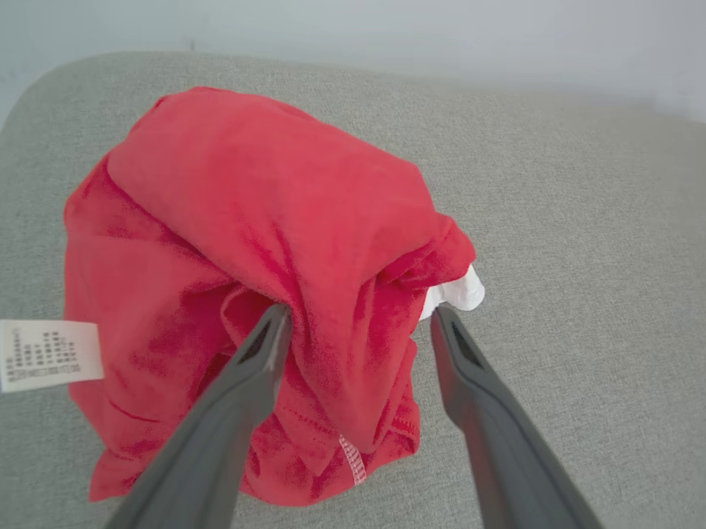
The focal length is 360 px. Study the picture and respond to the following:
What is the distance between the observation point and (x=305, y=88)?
0.934ft

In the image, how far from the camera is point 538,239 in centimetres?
24.7

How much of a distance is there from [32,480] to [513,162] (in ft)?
1.173

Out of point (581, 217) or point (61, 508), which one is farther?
point (581, 217)

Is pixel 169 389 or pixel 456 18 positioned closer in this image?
pixel 169 389

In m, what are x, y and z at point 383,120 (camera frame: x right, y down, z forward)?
(0.022, -0.109, 0.278)

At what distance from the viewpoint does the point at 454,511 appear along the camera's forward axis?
16.7cm

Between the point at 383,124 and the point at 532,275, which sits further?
the point at 383,124

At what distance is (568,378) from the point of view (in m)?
0.204

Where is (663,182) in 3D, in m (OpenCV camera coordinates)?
(0.283, -0.076, 0.315)

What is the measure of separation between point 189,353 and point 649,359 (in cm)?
27.4

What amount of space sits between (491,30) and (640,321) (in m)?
0.353

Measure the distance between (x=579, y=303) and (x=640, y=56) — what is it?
417 mm

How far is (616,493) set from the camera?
0.180 meters

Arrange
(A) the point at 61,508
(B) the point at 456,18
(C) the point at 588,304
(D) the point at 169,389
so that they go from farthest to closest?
(B) the point at 456,18 > (C) the point at 588,304 > (A) the point at 61,508 > (D) the point at 169,389

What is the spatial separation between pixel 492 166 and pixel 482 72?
0.847 ft

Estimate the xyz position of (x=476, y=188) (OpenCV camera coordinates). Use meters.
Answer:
(0.087, -0.054, 0.256)

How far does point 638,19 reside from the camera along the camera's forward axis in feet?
1.307

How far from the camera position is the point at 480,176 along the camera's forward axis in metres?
0.263

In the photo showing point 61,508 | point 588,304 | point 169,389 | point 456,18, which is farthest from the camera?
point 456,18

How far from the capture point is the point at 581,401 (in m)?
0.199

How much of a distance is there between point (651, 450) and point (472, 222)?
178mm

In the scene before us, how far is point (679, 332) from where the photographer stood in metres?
0.238
